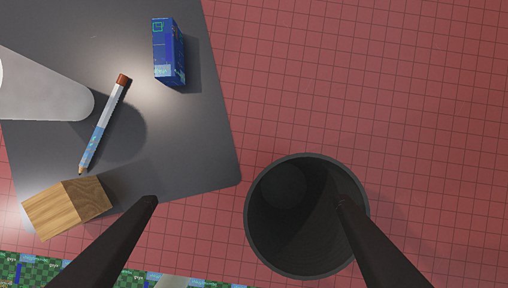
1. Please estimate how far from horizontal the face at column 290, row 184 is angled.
0°
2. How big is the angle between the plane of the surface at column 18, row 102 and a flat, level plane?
84°
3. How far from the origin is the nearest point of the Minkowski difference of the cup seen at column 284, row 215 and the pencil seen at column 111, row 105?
19.3 cm
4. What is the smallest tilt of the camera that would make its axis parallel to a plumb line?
1°
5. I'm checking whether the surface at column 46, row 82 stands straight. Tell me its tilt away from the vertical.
6°
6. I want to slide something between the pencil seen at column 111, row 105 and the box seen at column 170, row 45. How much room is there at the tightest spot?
4.4 cm
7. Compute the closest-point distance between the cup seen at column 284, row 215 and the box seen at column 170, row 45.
13.7 cm
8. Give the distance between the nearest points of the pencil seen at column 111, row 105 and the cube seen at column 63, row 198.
0.7 cm
